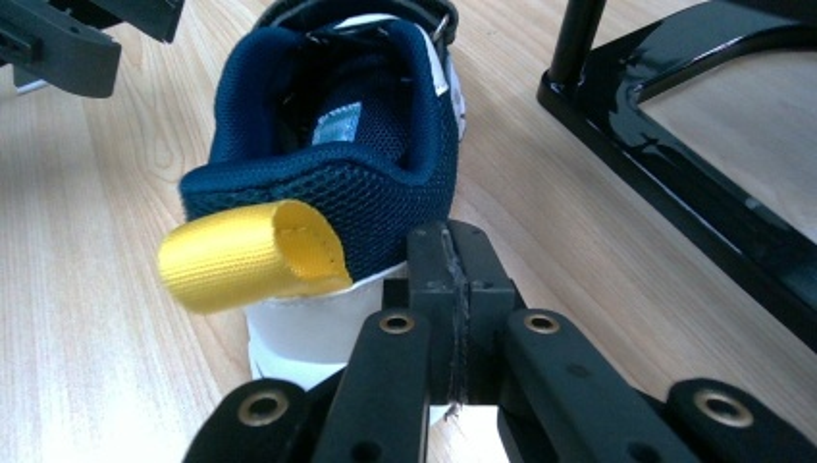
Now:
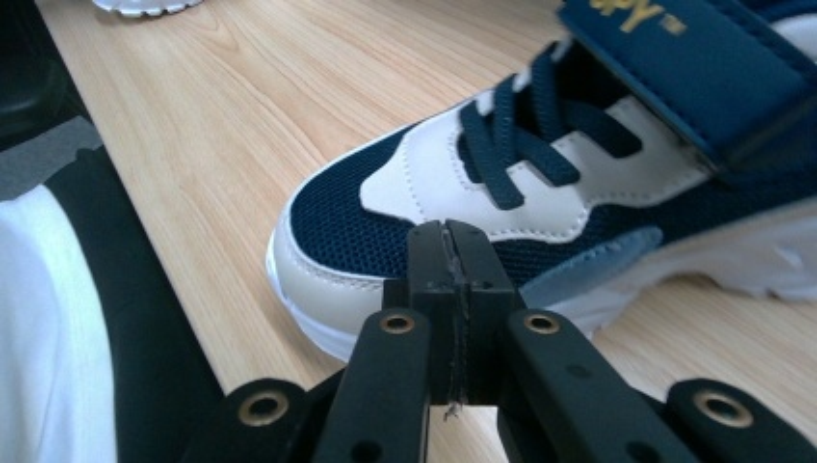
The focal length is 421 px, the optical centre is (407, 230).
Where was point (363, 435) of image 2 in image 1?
on the gripper
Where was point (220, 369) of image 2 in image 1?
out of view
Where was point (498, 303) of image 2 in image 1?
on the gripper
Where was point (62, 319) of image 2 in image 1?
out of view
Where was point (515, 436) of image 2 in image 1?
on the gripper
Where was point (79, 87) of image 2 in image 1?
out of view
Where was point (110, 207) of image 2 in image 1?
out of view
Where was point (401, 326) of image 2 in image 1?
on the gripper
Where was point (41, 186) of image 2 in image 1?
out of view
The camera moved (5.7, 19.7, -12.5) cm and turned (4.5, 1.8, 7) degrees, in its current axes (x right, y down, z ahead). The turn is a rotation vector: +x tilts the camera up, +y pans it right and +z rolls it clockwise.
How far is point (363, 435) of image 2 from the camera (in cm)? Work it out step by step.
Match in image 1: it moves with the camera, so can't triangulate
Estimated depth: about 4.9 cm
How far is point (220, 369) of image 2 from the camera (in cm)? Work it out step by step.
Match in image 1: out of view, so can't triangulate
Estimated depth: about 15.1 cm
